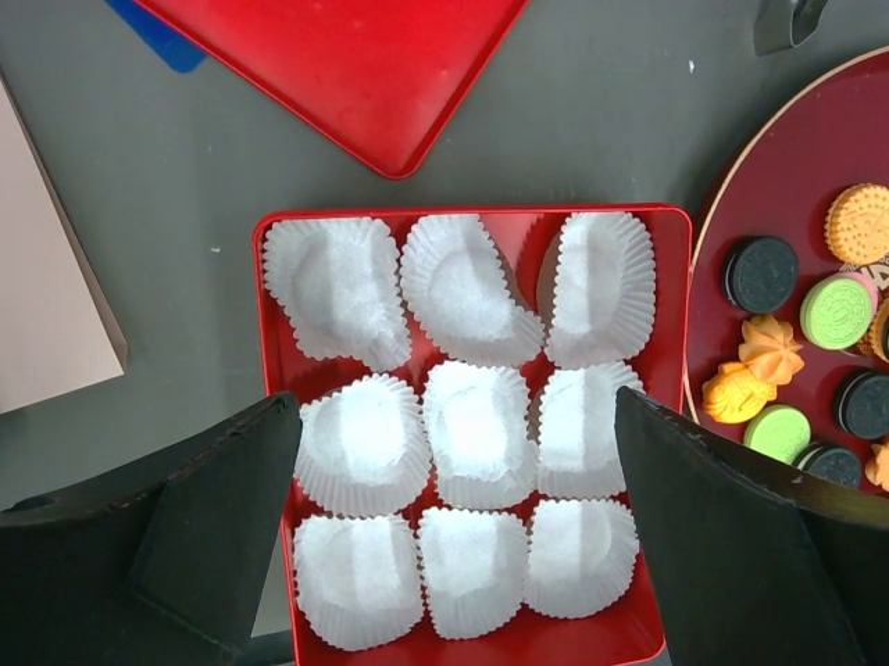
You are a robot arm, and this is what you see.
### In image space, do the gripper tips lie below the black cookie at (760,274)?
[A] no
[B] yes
B

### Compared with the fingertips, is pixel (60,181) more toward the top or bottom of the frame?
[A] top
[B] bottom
A

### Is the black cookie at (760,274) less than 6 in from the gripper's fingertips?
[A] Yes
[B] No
B

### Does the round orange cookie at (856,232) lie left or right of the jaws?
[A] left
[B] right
B

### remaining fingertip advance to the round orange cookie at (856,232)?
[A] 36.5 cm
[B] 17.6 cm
B

